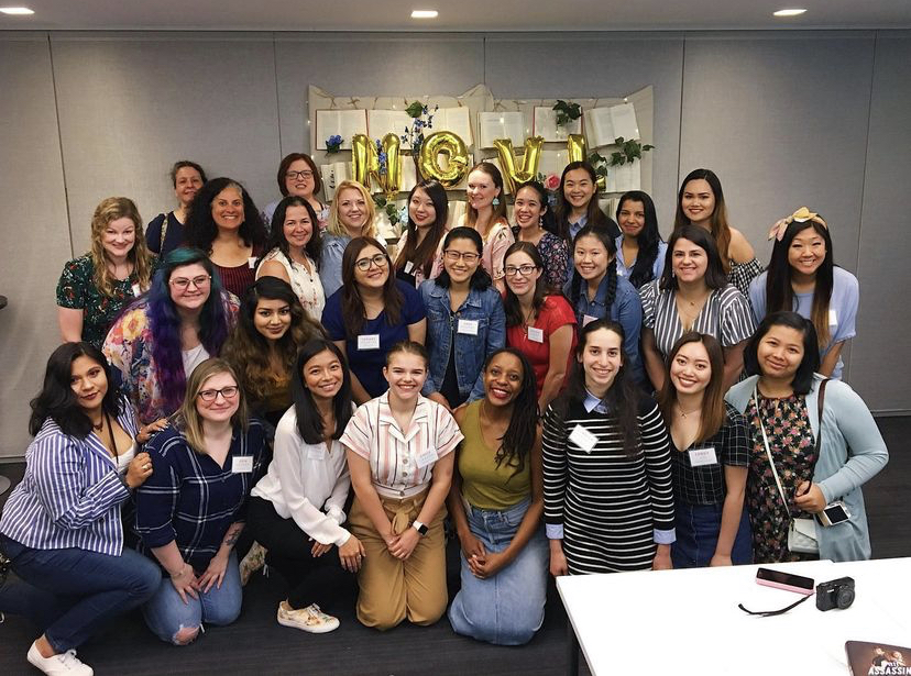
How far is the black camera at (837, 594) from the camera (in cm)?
193.7
